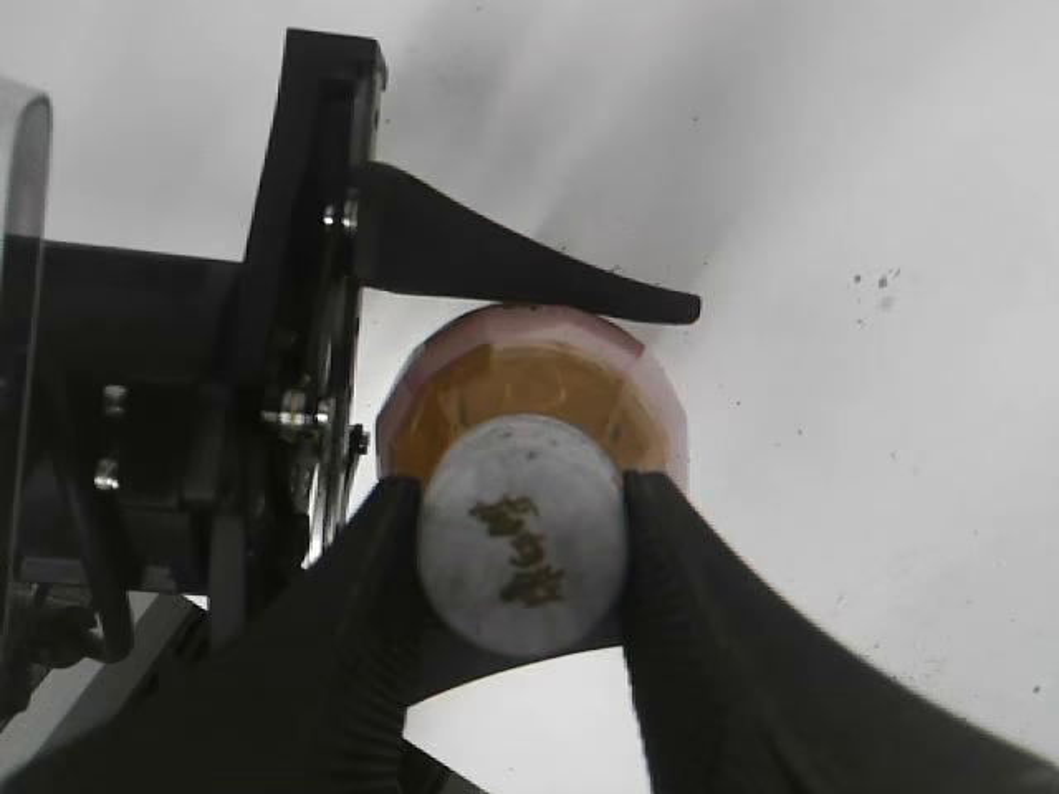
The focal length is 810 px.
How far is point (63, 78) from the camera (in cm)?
31.3
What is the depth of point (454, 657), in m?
0.15
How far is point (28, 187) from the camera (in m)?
0.09
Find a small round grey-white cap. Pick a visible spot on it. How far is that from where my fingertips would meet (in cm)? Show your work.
Where the fingertips would meet: pixel (525, 537), depth ≈ 12.1 cm
Small round grey-white cap: pixel (525, 533), depth ≈ 10.5 cm
Ahead = object depth − fingertip depth = 10.5 − 12.1 = -1.6 cm
Right of the fingertips ≈ 0.0 cm
Down from the fingertips ≈ -0.4 cm
Distance = √(ahead² + right² + down²) = √((-1.6)² + 0.0² + (-0.4)²) = 1.6 cm
